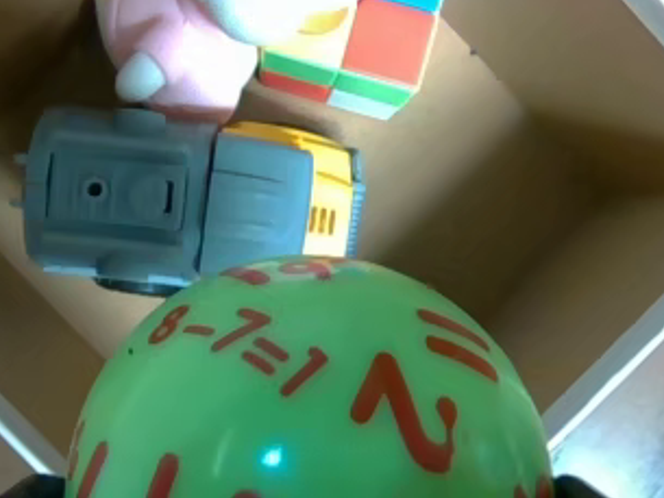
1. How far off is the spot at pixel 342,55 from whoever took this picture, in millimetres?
213 mm
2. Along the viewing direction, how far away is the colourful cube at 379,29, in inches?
8.4 in
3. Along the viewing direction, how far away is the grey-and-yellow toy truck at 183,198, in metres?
0.190 m
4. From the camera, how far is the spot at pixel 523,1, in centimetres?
21.7 cm
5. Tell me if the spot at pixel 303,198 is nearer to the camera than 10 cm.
No
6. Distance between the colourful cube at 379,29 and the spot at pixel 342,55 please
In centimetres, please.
1.4 cm
